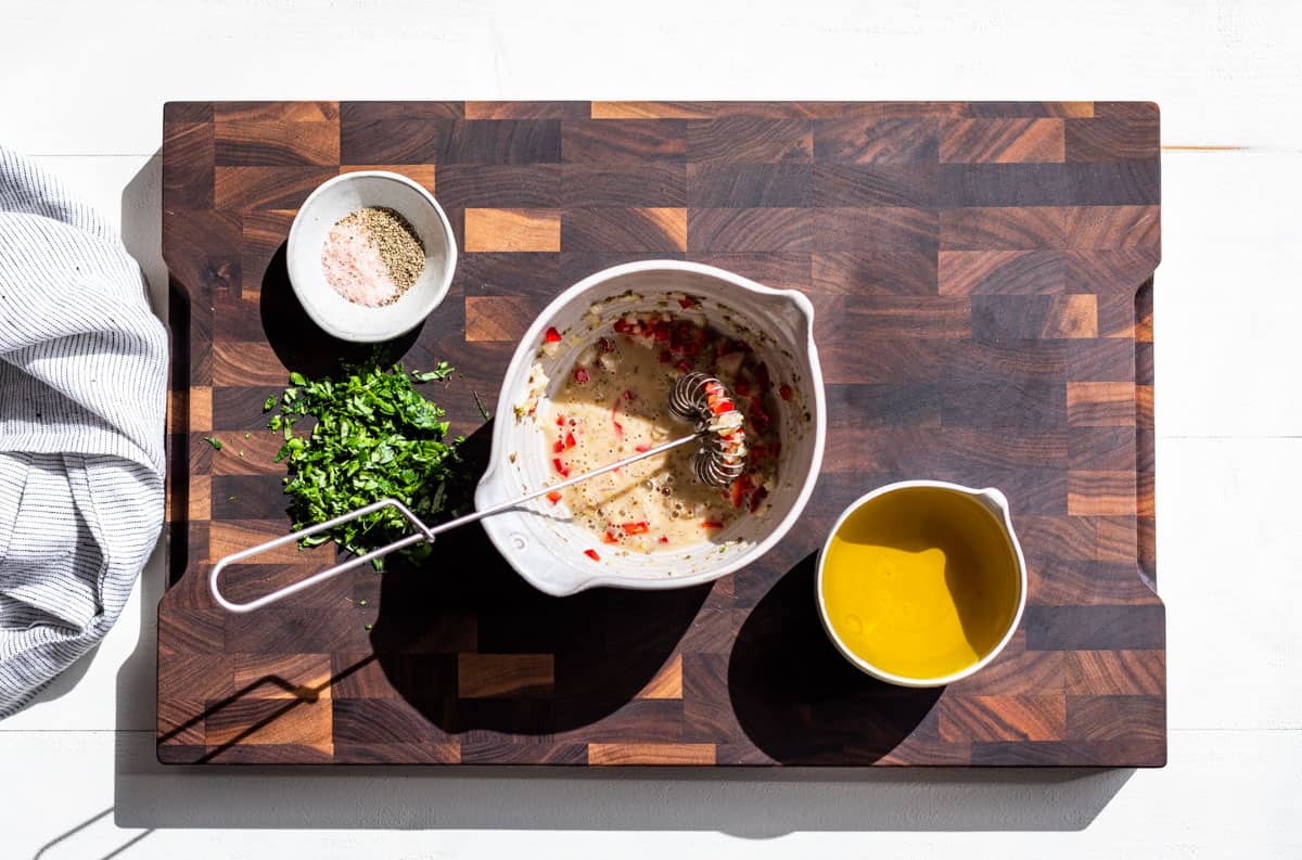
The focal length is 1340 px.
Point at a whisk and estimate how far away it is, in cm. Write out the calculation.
Position in the image: (685, 408)
Opposite edges: (213, 591), (740, 419)
Apparent span = sqrt((740 - 213)^2 + (591 - 419)^2) = 554 px
Real span: about 25.2 cm
Depth = focal length * real span / apparent span = 1340 * 25.2 / 554 = 61.0 cm
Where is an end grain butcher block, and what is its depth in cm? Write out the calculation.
Position in the image: (916, 390)
Opposite edges: (174, 469), (1150, 390)
Apparent span = sqrt((1150 - 174)^2 + (469 - 390)^2) = 979 px
Real span: about 46.9 cm
Depth = focal length * real span / apparent span = 1340 * 46.9 / 979 = 64.2 cm
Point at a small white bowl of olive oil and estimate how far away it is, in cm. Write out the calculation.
Position in the image: (923, 581)
Opposite edges: (834, 644), (1009, 516)
Apparent span = sqrt((1009 - 834)^2 + (644 - 516)^2) = 217 px
Real span: about 9.9 cm
Depth = focal length * real span / apparent span = 1340 * 9.9 / 217 = 61.1 cm
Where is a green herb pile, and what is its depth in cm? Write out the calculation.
Position in the image: (365, 453)
Opposite edges: (297, 372), (428, 552)
Apparent span = sqrt((428 - 297)^2 + (552 - 372)^2) = 223 px
Real span: about 10.5 cm
Depth = focal length * real span / apparent span = 1340 * 10.5 / 223 = 63.1 cm
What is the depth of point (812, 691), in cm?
63.9
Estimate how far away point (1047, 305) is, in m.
0.645
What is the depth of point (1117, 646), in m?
0.647
